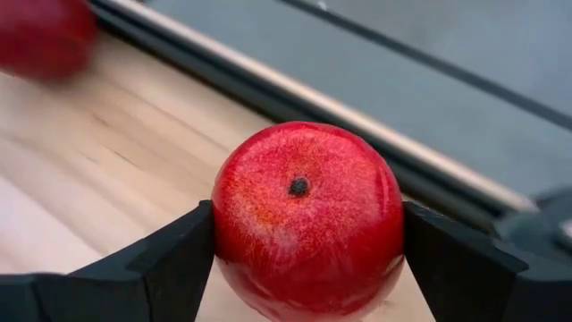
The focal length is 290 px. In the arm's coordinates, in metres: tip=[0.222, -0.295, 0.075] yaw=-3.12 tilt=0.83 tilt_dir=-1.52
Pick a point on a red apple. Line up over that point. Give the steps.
Red apple: at (307, 215)
Where the gripper would land: (312, 212)
Gap right in the picture: about -0.003 m
Gap up in the picture: about -0.007 m
Picture right, in the arm's axes = (cos(yaw), sin(yaw)) = (cos(-3.12), sin(-3.12)) = (-1.000, -0.022)
Picture up, in the arm's axes = (-sin(yaw), cos(yaw)) = (0.022, -1.000)
Move = gap right * picture right + gap up * picture up = -0.003 * (-1.000, -0.022) + (-0.007) * (0.022, -1.000) = (0.003, 0.007) m
Goal = tip + move = (0.222, -0.295) + (0.003, 0.007) = (0.225, -0.288) m
Distance to move = sqrt(0.003^2 + 0.007^2) = 0.008 m
Lined up to begin with (within 0.02 m)? 0.008 < 0.02, so yes
